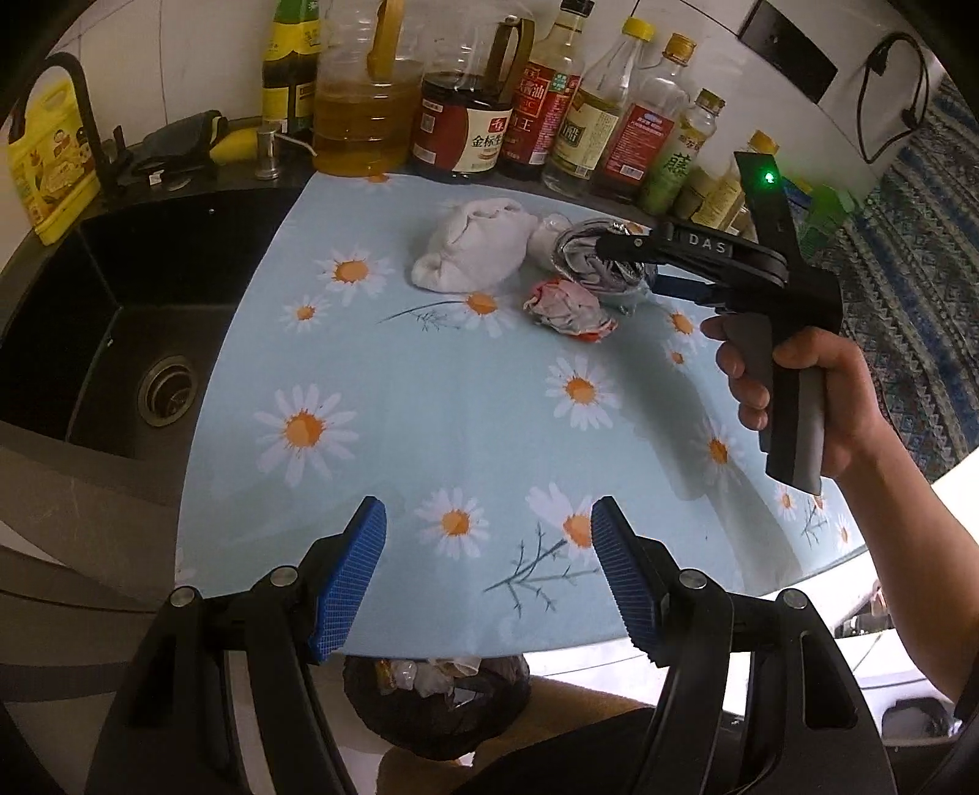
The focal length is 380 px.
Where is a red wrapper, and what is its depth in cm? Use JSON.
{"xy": [569, 306], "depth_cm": 25.1}
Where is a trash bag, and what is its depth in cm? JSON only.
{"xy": [437, 702], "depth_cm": 46.3}
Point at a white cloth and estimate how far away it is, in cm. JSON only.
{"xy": [472, 251], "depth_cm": 24.9}
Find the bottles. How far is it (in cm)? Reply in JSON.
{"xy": [550, 109], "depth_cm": 30.3}
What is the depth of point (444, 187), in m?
0.347
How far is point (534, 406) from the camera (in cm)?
24.6
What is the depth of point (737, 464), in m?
0.267
